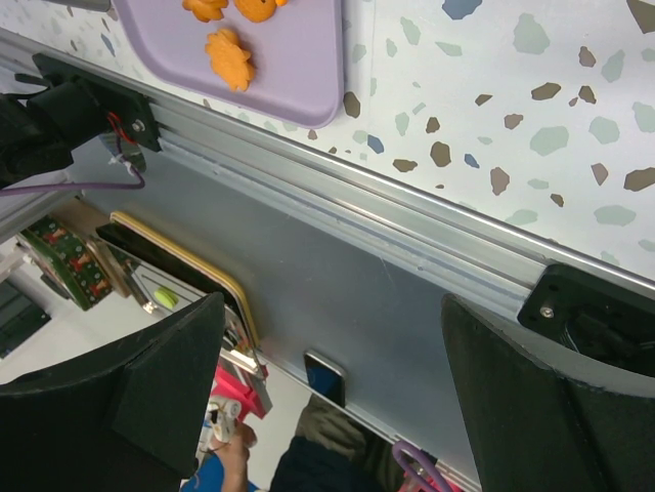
(1) What's the range from the camera to pixel (394, 252)? Answer in cm. Leave out the unit.
Solution: 35.6
(2) Pixel (397, 425) is how far from the camera? Answer in cm. Leave out the unit.
Solution: 64.9
(3) From where the camera is, is pixel (377, 222) the more distant one compared to pixel (192, 379)? (yes/no)
Solution: yes
